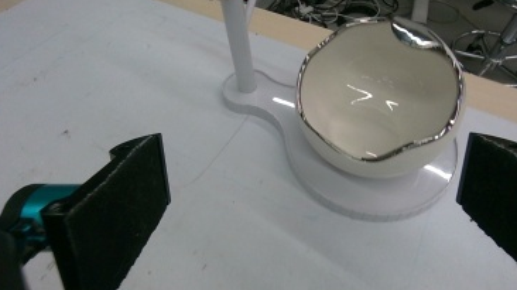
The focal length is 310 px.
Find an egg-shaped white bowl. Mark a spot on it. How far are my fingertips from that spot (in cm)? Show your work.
Where the fingertips would meet: pixel (303, 150), depth ~ 11.2 cm
Egg-shaped white bowl: pixel (380, 87), depth ~ 30.0 cm
Forward = object depth - fingertip depth = 30.0 - 11.2 = 18.8 cm
Right of the fingertips ~ 9.0 cm
Down from the fingertips ~ -5.1 cm
Straight-line distance = sqrt(forward**2 + right**2 + down**2) = sqrt(18.8**2 + 9.0**2 + (-5.1)**2) = 21.5 cm
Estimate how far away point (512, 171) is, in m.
0.075
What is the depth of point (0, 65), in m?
0.411
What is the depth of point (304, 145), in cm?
30.2
